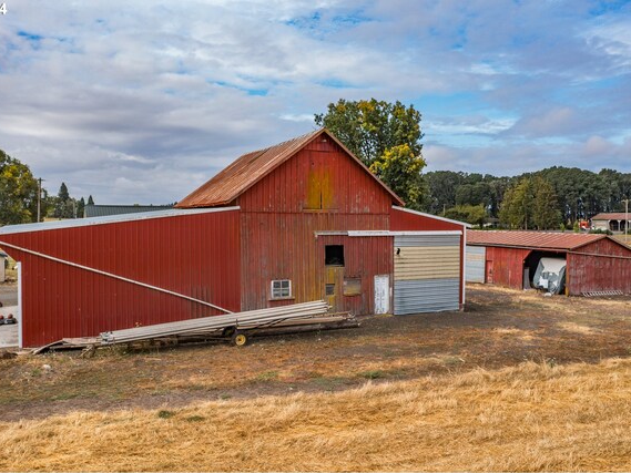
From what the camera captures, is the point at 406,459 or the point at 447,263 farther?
the point at 447,263

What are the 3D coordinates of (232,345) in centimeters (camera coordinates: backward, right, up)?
(-1804, -281, -367)

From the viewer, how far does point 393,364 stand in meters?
15.4

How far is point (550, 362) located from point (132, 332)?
1266 centimetres

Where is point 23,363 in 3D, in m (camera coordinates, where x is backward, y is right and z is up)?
(-15.17, -8.30, -3.63)

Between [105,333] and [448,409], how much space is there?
10.9 metres

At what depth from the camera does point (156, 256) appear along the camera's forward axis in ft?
62.6

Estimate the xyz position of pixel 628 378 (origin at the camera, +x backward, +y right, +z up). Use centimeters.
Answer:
(-1361, 792, -359)

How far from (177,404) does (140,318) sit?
807cm

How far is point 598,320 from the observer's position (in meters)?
23.4

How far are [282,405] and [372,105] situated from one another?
139 ft

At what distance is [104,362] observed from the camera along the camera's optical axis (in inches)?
612

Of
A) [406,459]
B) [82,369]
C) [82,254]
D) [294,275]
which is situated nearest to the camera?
[406,459]

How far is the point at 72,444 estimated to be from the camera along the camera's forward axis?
8.86 metres

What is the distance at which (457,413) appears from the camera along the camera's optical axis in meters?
10.6

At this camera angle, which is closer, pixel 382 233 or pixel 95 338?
pixel 95 338

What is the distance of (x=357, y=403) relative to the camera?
1127 centimetres

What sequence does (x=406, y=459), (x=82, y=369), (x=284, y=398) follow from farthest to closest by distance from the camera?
(x=82, y=369), (x=284, y=398), (x=406, y=459)

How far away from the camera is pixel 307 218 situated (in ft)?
72.9

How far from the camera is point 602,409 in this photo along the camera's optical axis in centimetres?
1093

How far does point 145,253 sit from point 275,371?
7.20 m

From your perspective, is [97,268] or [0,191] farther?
[0,191]

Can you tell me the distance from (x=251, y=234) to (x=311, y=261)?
287 centimetres
